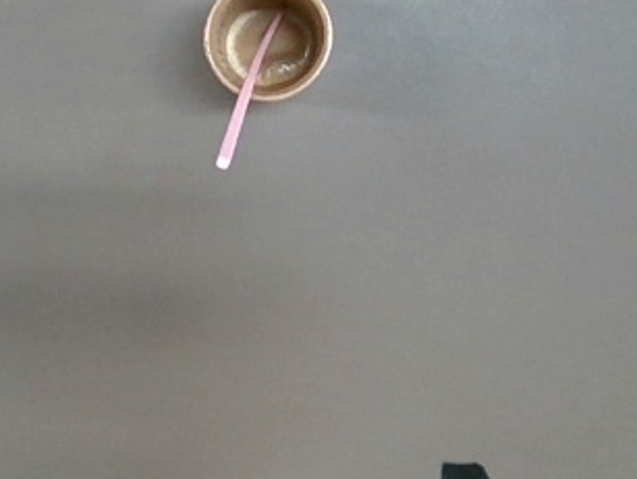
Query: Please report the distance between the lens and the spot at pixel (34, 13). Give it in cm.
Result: 60.8 cm from the camera.
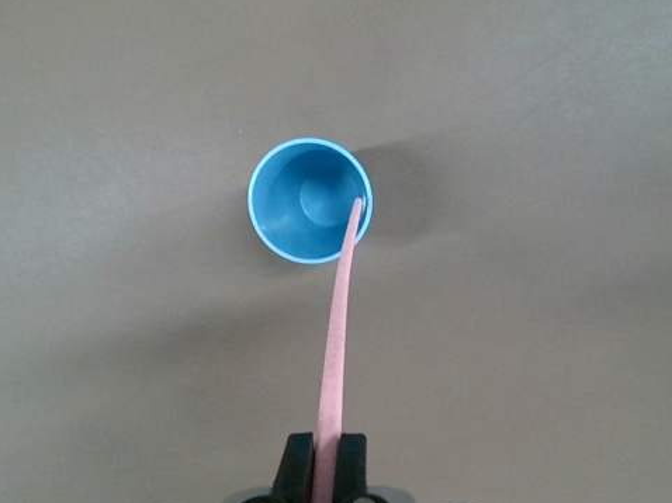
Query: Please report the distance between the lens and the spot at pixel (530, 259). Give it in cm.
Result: 43.6 cm from the camera.
